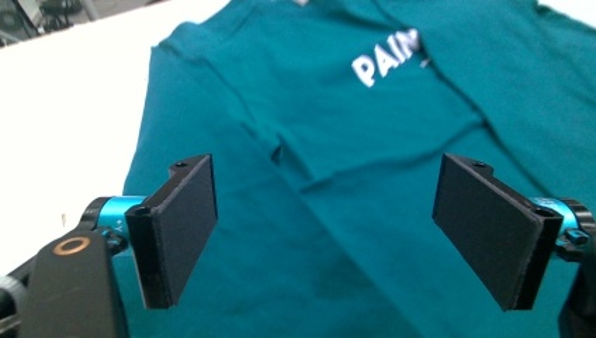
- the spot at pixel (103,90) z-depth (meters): 0.238
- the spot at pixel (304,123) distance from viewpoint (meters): 0.210
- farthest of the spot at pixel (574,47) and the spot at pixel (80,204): spot at pixel (574,47)
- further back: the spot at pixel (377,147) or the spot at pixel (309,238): spot at pixel (377,147)
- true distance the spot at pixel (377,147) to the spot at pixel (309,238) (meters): 0.083
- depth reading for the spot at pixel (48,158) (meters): 0.193
